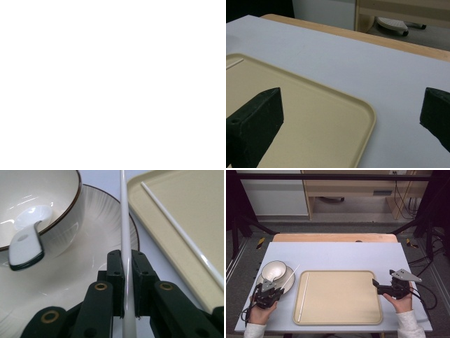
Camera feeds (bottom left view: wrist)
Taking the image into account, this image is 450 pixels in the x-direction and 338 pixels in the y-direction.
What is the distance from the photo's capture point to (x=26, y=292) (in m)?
0.147

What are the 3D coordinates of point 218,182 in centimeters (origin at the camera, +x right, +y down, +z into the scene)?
(15.1, -10.1, 21.6)

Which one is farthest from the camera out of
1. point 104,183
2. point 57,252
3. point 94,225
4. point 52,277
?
point 104,183

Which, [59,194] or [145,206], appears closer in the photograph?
[59,194]

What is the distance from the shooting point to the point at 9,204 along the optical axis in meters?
0.155

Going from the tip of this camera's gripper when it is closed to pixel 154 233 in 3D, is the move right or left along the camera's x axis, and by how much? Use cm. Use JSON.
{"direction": "right", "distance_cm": 4.0}

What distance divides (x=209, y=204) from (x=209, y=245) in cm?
6.6

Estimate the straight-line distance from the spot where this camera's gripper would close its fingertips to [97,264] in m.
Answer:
0.050

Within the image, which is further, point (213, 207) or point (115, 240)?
point (213, 207)

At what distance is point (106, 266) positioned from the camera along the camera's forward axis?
0.512 feet

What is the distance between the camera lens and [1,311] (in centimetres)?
13.7

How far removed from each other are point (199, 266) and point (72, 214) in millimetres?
134

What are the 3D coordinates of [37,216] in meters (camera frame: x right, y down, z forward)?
(-0.082, -0.041, 0.164)

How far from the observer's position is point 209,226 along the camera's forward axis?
7.07 inches

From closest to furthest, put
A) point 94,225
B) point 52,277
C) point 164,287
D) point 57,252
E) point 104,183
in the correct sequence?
point 164,287
point 57,252
point 52,277
point 94,225
point 104,183

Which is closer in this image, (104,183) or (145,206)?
(145,206)

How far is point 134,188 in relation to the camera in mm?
214

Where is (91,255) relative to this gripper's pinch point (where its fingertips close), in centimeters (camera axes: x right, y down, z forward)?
(-3.0, -0.6, 5.1)

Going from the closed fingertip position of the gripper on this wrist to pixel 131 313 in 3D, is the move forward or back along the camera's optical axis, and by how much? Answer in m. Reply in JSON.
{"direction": "back", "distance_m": 0.036}

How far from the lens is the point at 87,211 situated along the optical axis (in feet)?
0.617

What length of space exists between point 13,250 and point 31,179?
0.115 metres

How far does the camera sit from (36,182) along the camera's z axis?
0.521 ft

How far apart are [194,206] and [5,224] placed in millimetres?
221

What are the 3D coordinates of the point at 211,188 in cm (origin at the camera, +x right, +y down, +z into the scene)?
(13.7, -9.0, 21.0)

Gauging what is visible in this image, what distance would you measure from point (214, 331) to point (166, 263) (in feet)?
0.388

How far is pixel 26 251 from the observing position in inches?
2.94

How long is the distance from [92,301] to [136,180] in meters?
0.202
